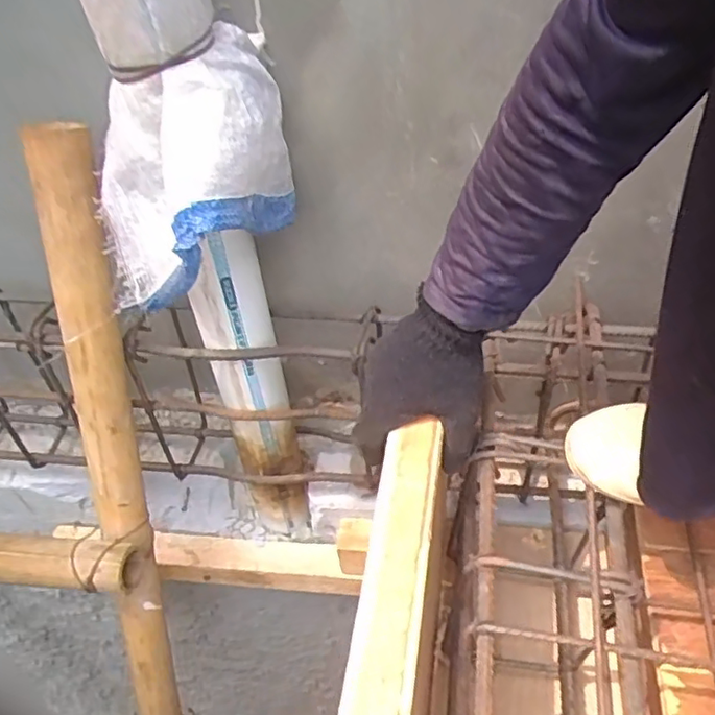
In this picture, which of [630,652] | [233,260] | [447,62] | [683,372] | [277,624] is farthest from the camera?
[277,624]

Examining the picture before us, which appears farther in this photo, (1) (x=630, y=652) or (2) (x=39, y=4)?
(2) (x=39, y=4)

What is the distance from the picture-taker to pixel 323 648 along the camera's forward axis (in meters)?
1.248

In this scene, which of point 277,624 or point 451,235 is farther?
point 277,624

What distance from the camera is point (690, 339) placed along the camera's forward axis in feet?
1.215

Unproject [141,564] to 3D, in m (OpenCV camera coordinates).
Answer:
(-0.255, 0.245, 0.783)

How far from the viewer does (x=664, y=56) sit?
30.2 centimetres

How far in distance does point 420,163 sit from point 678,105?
331 mm

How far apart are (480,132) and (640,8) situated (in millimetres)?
305

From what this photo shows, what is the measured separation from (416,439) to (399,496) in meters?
0.056

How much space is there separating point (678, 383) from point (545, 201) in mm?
143

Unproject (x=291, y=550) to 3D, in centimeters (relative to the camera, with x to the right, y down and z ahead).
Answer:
(-9.3, 27.5, 92.8)

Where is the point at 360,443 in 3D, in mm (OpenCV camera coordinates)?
(3, 71, 535)

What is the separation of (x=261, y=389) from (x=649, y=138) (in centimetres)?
50.2

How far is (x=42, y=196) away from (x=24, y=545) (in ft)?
1.321

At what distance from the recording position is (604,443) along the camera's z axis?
1.705 feet

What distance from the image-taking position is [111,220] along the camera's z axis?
0.579 m

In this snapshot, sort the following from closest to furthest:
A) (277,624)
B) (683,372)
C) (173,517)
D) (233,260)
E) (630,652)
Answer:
(683,372), (630,652), (233,260), (173,517), (277,624)

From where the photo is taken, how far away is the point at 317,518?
88.9 cm

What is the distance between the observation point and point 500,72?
1.830 feet

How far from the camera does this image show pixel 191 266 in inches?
21.09

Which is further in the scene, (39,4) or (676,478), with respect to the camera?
(39,4)

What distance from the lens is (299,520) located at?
944 mm
